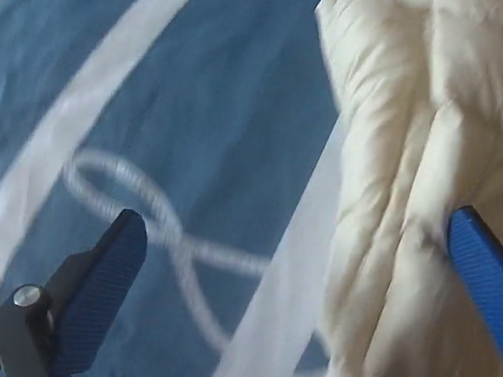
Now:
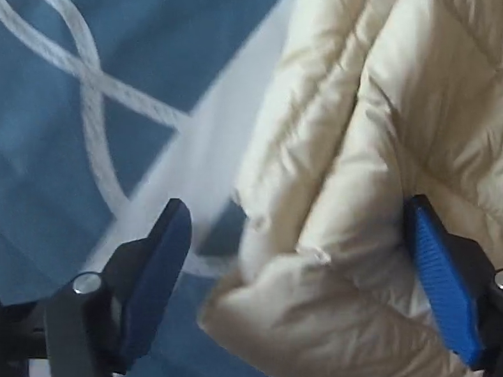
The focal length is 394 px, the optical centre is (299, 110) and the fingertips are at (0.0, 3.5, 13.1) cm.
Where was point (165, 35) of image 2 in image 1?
[235, 191]
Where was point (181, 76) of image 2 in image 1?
[257, 228]
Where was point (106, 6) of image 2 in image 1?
[175, 171]
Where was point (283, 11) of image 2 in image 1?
[335, 144]
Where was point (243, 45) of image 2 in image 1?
[306, 184]
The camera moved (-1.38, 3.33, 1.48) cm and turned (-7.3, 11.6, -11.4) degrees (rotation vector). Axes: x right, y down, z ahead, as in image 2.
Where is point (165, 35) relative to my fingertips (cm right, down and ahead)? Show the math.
Match in image 1: (235, 191)
Lens distortion: too large to triangulate
Depth ≈ 14.1 cm
Right of the camera ≈ -5.1 cm
Down from the camera ≈ -2.8 cm
Offset = (right, down, depth) − fingertips = (-5.1, -2.8, 14.1) − (0.0, 3.5, 13.1) = (-5.1, -6.3, 1.0) cm
Between the fingers? no
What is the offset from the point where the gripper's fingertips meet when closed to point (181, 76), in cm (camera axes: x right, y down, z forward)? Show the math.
Match in image 1: (257, 228)
Lens distortion: small
With the camera's turn undone = (257, 228) rotated by (7.3, -11.6, 11.4) degrees = (158, 161)
Parallax in y = 161 − 76 = 85 px
Pixels from centre = 161 − 110 = 51 px
Depth = (focal length × move down − pixels from centre × move ahead) ÷ parallax = (394 × 3.33 − 51 × 1.48) ÷ 85 = (1312.02 − 75.48) ÷ 85 = 1236.54 ÷ 85 = 14.5 cm
Right of the camera ≈ -4.5 cm
Down from the camera ≈ -1.3 cm
Offset = (right, down, depth) − fingertips = (-4.5, -1.3, 14.5) − (0.0, 3.5, 13.1) = (-4.5, -4.8, 1.4) cm
Between the fingers? no
